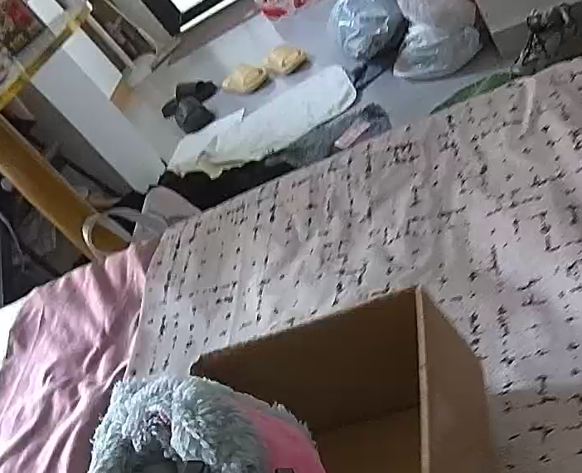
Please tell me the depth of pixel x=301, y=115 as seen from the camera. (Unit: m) roughly 1.687 m
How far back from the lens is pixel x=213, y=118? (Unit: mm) roughly 2039 mm
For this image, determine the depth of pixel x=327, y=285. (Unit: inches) roughly 18.8 in
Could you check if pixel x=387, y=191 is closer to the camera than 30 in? yes
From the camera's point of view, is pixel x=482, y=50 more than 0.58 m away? yes
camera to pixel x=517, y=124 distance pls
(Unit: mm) roughly 489 mm
